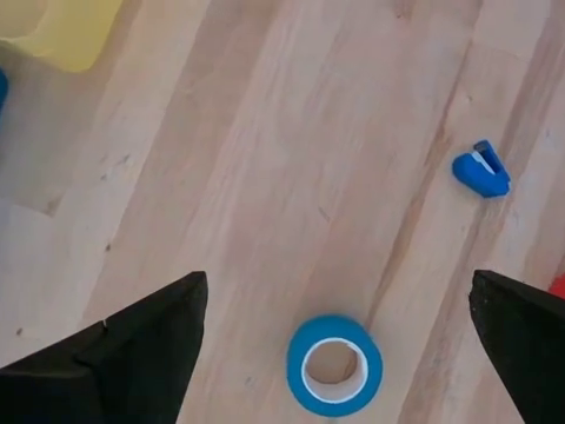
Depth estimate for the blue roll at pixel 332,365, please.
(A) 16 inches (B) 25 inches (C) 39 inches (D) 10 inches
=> (D)
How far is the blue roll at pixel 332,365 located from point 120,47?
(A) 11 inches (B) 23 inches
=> (A)
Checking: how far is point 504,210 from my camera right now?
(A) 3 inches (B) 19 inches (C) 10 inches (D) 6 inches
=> (C)
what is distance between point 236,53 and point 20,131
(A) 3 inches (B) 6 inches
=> (B)
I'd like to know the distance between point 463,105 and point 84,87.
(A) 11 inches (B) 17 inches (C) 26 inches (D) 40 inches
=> (A)
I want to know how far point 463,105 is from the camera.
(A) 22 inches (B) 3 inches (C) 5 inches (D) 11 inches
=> (D)
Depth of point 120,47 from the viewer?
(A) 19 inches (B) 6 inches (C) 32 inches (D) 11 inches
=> (D)
